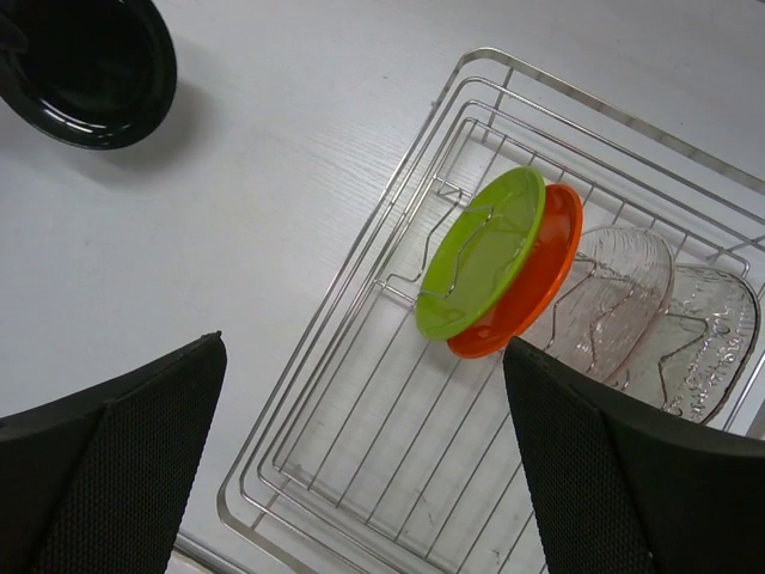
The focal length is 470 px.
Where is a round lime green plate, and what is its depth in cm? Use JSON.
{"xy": [482, 254], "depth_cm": 35.7}
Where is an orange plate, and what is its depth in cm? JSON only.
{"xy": [538, 284], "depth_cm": 29.9}
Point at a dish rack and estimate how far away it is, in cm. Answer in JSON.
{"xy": [380, 457], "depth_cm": 43.8}
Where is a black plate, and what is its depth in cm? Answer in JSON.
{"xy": [93, 80], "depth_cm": 40.6}
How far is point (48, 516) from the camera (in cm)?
7.2
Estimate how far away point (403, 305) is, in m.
0.443
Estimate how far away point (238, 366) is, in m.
0.455
